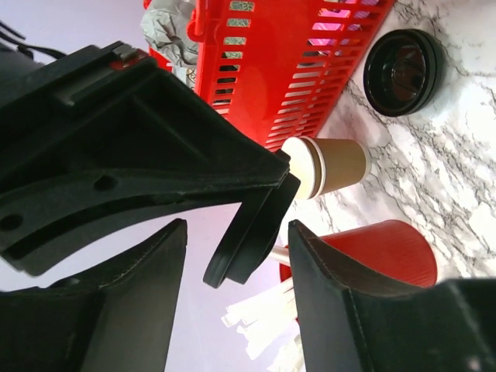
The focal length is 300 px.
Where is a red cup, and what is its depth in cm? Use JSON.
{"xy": [390, 247], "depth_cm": 34.4}
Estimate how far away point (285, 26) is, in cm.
30.6
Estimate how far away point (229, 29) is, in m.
0.277
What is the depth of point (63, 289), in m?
0.068
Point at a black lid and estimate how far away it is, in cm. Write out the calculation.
Location: (404, 63)
Edge pixels: (403, 29), (403, 114)
Span in the image = 114 − 29 = 85 px
Real span ≈ 8.4 cm
Distance = focal length × real span / span in the image = 300 × 8.4 / 85 = 29.6 cm
